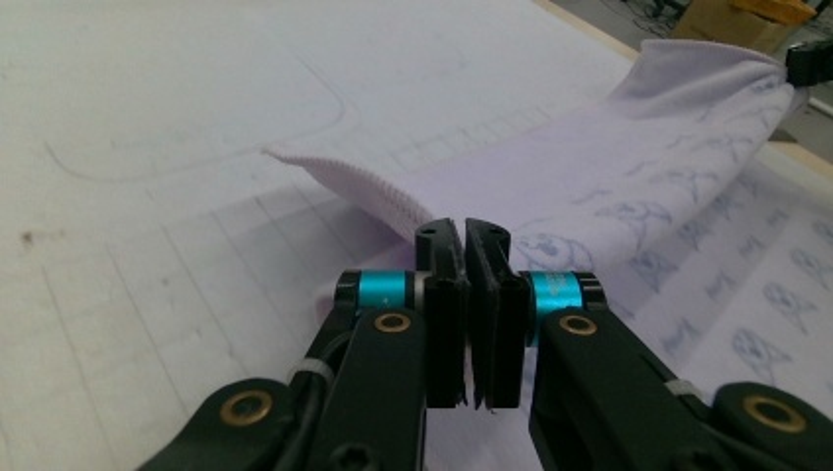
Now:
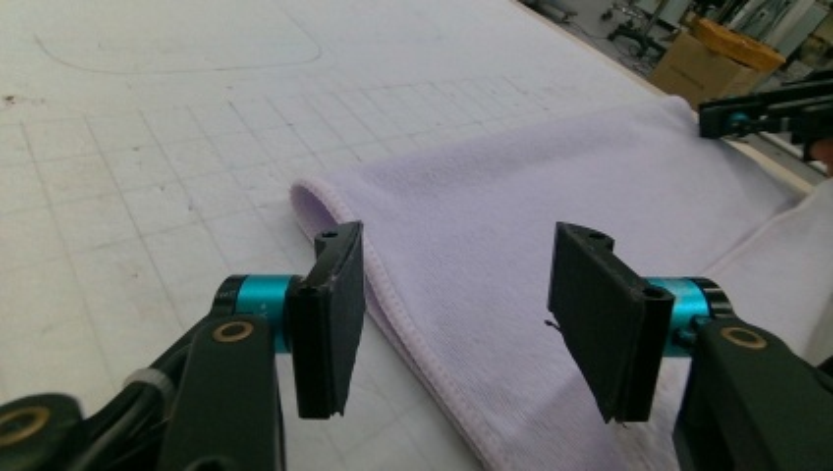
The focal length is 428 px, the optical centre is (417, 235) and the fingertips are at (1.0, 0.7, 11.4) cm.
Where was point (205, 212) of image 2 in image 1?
[247, 359]
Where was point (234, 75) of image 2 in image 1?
[257, 158]
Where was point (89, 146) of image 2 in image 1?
[116, 288]
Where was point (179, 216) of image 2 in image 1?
[221, 369]
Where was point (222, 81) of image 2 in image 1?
[245, 169]
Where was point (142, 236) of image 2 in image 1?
[185, 406]
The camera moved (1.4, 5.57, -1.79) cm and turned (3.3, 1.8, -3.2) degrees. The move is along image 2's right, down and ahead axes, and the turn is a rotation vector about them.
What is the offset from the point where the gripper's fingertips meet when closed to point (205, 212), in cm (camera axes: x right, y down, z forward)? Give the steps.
Same point in image 1: (247, 359)
Lens distortion: small
Corrected for the turn = (247, 359) rotated by (-3.3, -1.8, 3.2) degrees = (220, 378)
Shift in y = 378 - 212 = 166 px
Pixels from centre = 378 - 235 = 143 px
Depth = (focal length × move down - pixels from centre × move ahead) / shift = (428 × 5.57 - 143 × (-1.79)) / 166 = (2383.96 - (-255.97)) / 166 = 2639.93 / 166 = 15.9 cm
Right of the camera = (x - centre x) × depth / focal length = (205 - 417) × 15.9 / 428 = -7.9 cm
Down from the camera = (y - centre y) × depth / focal length = (212 - 235) × 15.9 / 428 = -0.9 cm
From the fingertips = (right, down, depth) - fingertips = (-7.9, -0.9, 15.9) - (1.0, 0.7, 11.4) = (-8.9, -1.6, 4.5) cm
Between the fingers? no
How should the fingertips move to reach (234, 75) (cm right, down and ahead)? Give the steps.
Same point in image 1: (257, 158)
Lens distortion: small
Corrected for the turn = (257, 158) rotated by (-3.3, -1.8, 3.2) degrees = (247, 173)
Shift in y = 173 - 75 = 98 px
Pixels from centre = 173 - 235 = -62 px
Depth = (focal length × move down - pixels from centre × move ahead) / shift = (428 × 5.57 - (-62) × (-1.79)) / 98 = (2383.96 - 110.98) / 98 = 2272.98 / 98 = 23.2 cm
Right of the camera = (x - centre x) × depth / focal length = (234 - 417) × 23.2 / 428 = -9.9 cm
Down from the camera = (y - centre y) × depth / focal length = (75 - 235) × 23.2 / 428 = -8.7 cm
From the fingertips = (right, down, depth) - fingertips = (-9.9, -8.7, 23.2) - (1.0, 0.7, 11.4) = (-10.9, -9.4, 11.8) cm
Between the fingers? no
